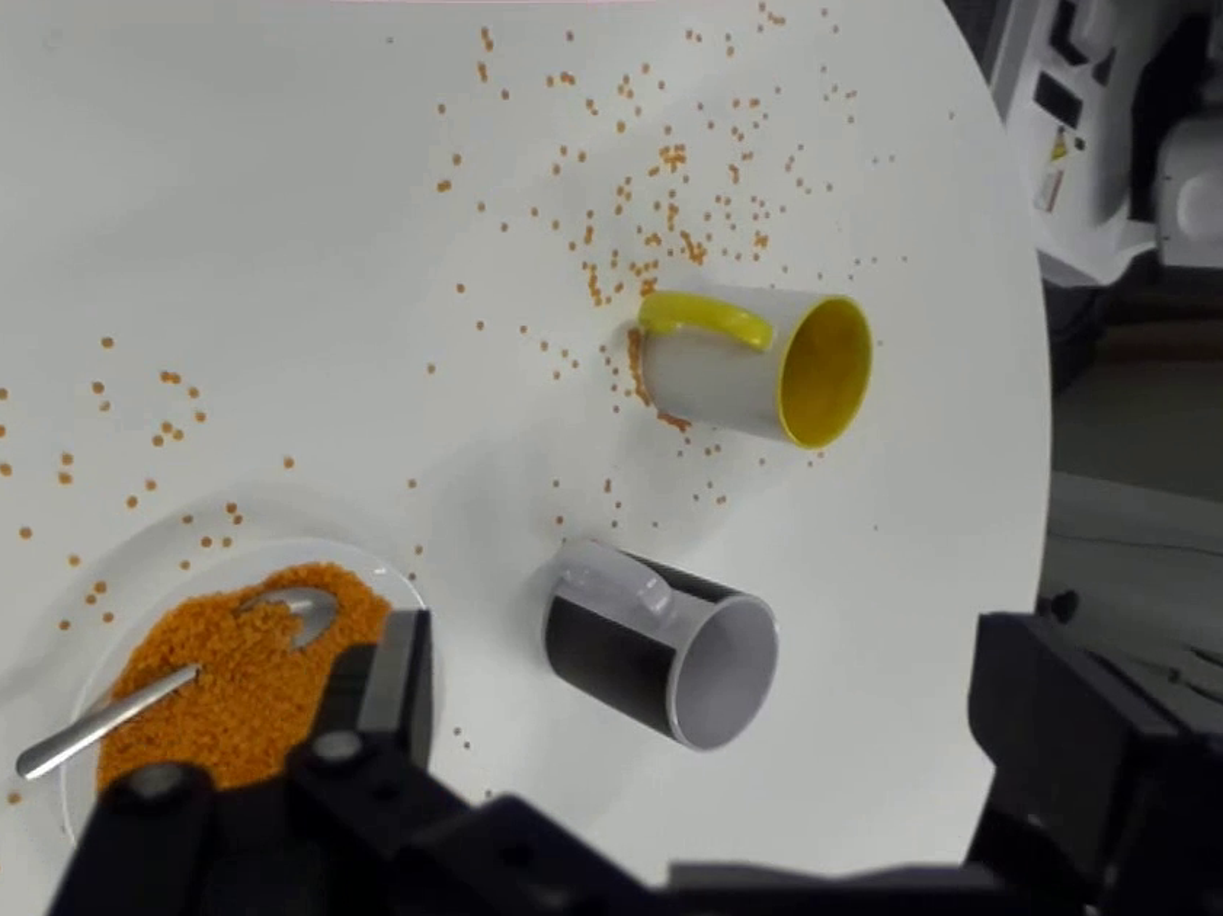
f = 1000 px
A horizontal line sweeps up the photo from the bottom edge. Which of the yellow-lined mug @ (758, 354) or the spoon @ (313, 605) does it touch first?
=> the spoon
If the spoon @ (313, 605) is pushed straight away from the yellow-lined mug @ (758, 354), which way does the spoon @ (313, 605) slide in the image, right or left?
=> left
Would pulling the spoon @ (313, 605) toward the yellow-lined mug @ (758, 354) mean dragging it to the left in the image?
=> no
